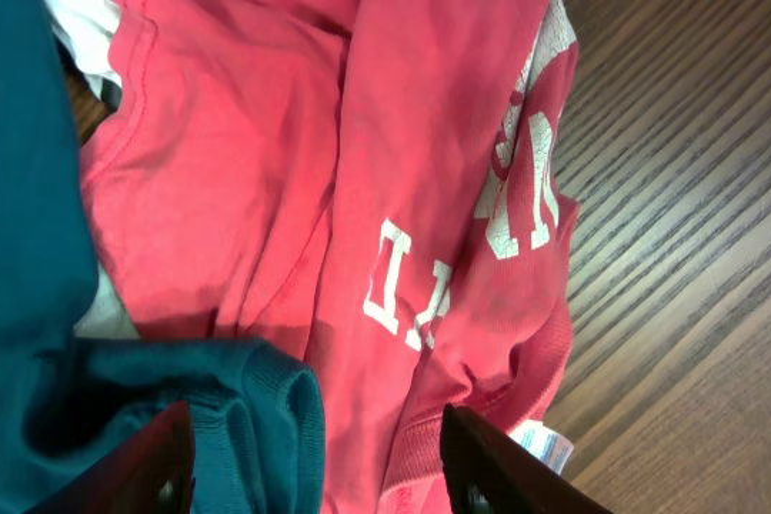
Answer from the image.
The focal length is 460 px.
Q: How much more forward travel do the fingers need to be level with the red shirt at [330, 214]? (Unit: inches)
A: Approx. 3.7in.
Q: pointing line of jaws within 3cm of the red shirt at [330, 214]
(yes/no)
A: Yes.
